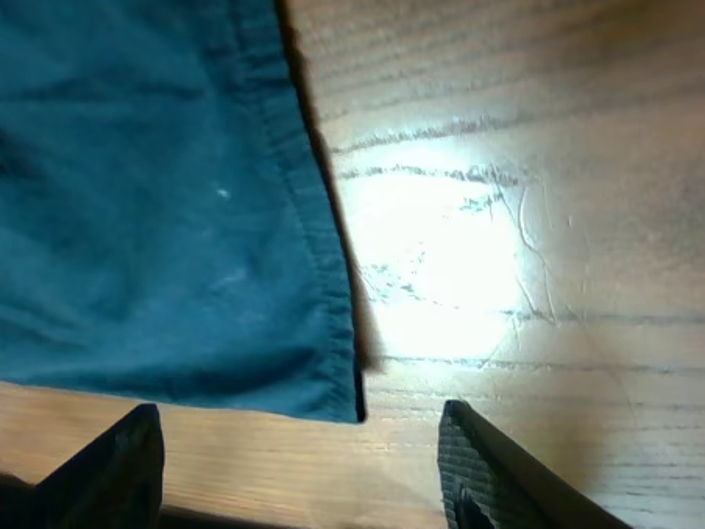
What depth does the camera see the blue cloth seen at (x=72, y=237) at? Reply in plain English.
Answer:
Depth: 23.4 centimeters.
need to line the fingers up with the blue cloth seen at (x=72, y=237), which way, left or right? Reply in plain English.
Answer:
My answer: left.
